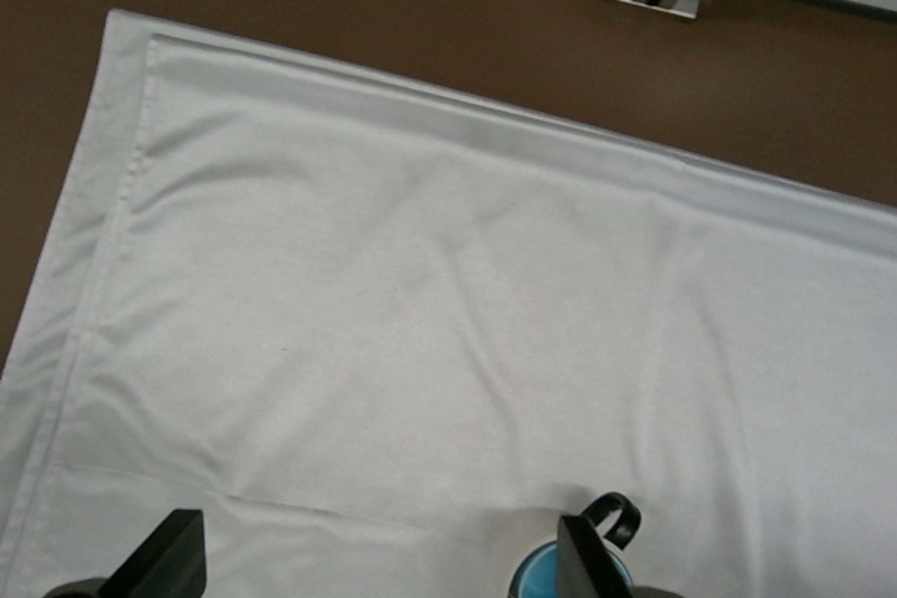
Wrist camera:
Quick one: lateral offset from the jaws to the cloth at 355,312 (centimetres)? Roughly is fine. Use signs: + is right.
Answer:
-4
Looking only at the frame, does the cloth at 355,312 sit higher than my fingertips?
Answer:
yes
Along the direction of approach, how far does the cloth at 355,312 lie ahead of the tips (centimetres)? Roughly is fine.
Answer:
33
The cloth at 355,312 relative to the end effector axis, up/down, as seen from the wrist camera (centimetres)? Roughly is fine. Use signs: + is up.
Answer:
+4
